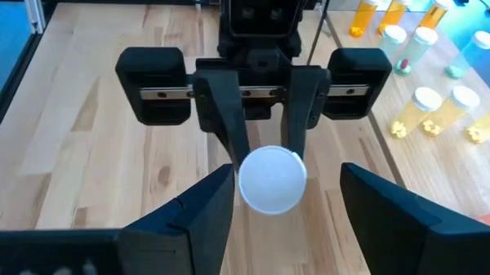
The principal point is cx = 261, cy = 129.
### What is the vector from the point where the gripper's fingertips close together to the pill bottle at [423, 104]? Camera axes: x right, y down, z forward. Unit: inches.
5.6, -1.7, 5.8

